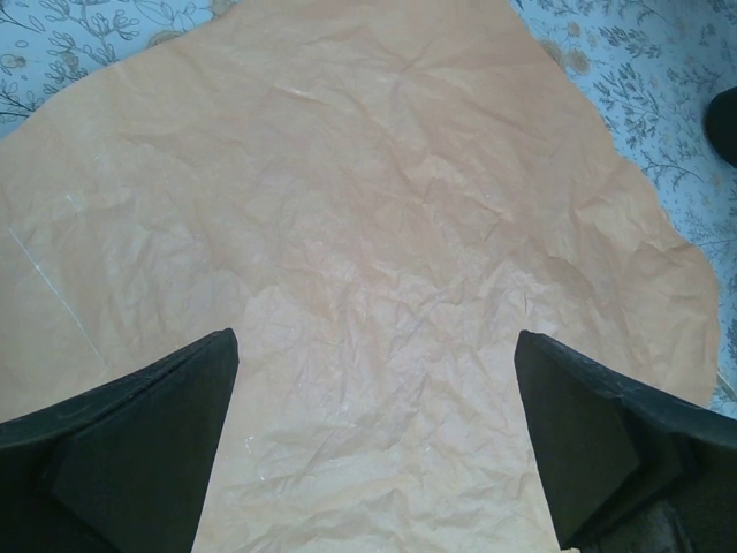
<question>Approach-axis distance from fingertips to the paper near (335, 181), please.</question>
<answer>About 211 millimetres.</answer>
<question>right shift needed to reach the paper? Answer yes or no.</question>
<answer>No.</answer>
